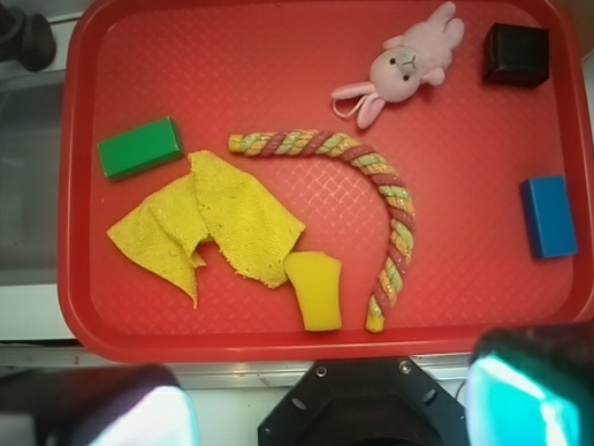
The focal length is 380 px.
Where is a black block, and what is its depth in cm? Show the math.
Position in the image: (515, 54)
Edges: (483, 52), (550, 59)
Size in pixels = √((550 − 483)² + (59 − 52)²) = 67 px
Physical size ≈ 5.0 cm
Distance = focal length × physical size / size in pixels = 380 × 5.0 / 67 = 28.4 cm
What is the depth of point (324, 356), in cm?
26.6
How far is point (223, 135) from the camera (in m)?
0.288
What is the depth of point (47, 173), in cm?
28.5
